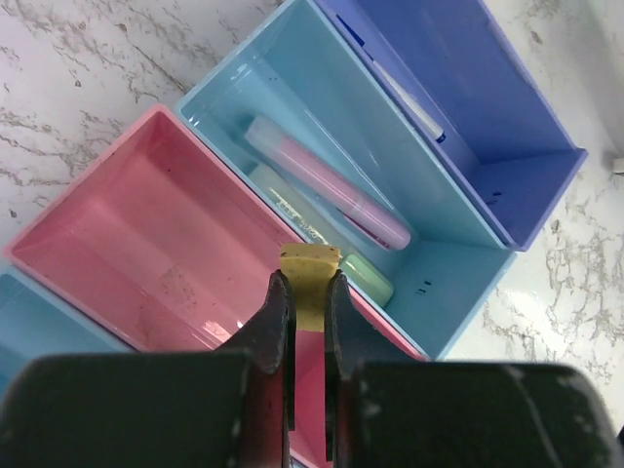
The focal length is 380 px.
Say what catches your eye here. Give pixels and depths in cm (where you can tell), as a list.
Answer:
- green stick (367, 280): 23.3 cm
- pink stick (331, 179): 21.7 cm
- pink bin (126, 234): 19.9 cm
- tiny tan block (310, 278): 13.2 cm
- light blue bin (370, 126): 19.6 cm
- pen (402, 96)

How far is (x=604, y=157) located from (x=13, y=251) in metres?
0.417

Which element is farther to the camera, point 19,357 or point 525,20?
point 525,20

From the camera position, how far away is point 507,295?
0.306 metres

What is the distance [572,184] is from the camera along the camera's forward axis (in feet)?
1.056

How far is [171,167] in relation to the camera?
0.203 metres

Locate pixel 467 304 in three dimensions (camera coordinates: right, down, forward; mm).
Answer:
(78, 36, 198)

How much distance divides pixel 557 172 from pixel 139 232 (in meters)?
0.235

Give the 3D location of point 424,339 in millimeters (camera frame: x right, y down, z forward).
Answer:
(56, 55, 201)

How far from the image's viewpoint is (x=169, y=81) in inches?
8.01

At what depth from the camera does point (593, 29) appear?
31.5 cm

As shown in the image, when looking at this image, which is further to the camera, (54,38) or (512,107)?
(512,107)

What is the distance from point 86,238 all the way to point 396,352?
0.177m

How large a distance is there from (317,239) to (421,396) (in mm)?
191

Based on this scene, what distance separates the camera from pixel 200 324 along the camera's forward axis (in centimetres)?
21.7

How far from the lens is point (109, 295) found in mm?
161

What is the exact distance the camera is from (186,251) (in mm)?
210

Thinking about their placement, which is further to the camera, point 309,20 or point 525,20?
point 525,20
